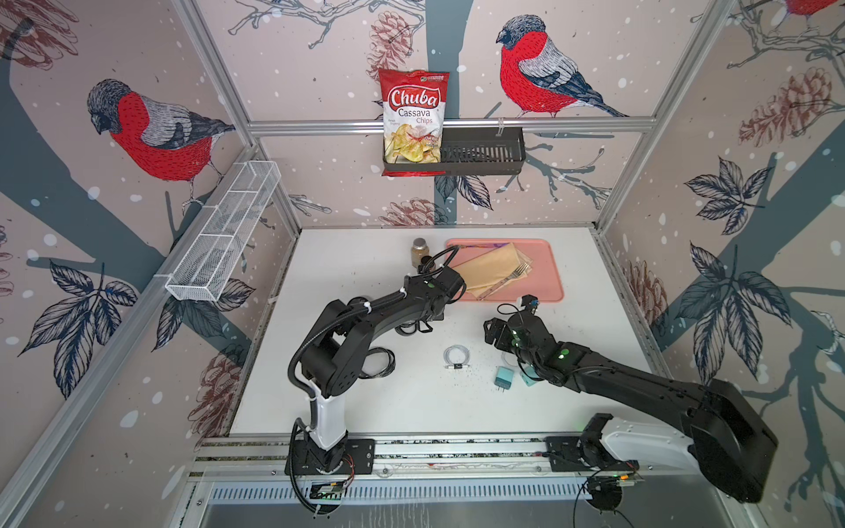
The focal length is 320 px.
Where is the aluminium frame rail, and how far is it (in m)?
(256, 127), 0.931 m
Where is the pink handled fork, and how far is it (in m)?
(524, 267), 1.076 m
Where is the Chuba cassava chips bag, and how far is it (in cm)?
(413, 110), 83.9 cm
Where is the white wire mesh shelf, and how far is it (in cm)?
(201, 275), 70.1 cm
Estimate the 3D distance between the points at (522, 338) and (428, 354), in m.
0.340
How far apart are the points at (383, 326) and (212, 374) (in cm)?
57.0
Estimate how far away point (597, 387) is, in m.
0.552
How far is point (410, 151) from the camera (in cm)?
87.6
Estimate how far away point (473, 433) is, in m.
0.792
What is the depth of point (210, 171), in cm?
82.7
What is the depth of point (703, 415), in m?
0.449
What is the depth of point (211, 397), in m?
0.805
